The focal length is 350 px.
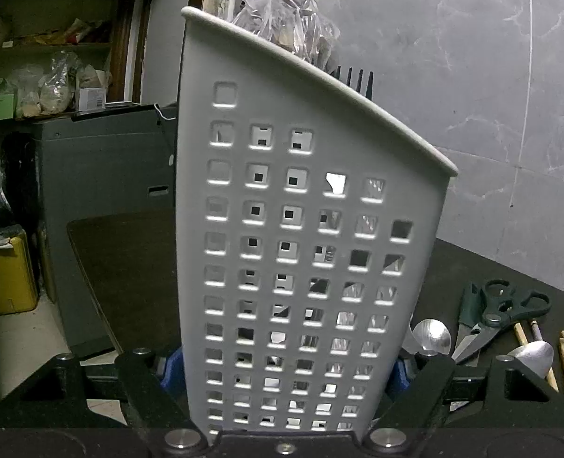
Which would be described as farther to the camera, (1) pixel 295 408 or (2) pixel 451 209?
(2) pixel 451 209

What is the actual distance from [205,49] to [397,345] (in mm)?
98

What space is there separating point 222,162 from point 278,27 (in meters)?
0.51

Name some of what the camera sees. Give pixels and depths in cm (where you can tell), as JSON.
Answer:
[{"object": "white perforated caddy", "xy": [306, 230], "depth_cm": 9.0}, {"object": "fork", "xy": [359, 83]}]

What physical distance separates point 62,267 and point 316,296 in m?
1.14

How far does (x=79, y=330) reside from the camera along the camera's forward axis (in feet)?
3.45

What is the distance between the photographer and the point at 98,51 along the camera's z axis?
5.079 feet

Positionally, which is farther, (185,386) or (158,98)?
(158,98)

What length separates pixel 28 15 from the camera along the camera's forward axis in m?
1.20

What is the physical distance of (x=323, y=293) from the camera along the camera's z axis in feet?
0.32

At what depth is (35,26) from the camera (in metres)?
1.25

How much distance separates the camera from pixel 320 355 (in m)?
0.10

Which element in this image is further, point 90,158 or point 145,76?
point 145,76

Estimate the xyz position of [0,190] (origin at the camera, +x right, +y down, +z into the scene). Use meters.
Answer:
(-1.252, -0.199, 1.189)

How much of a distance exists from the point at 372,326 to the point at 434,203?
4.0 cm

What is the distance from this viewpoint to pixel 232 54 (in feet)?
0.25

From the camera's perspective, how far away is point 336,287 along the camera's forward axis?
9.5cm

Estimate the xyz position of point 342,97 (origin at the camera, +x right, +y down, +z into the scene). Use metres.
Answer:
(0.014, -0.031, 0.077)
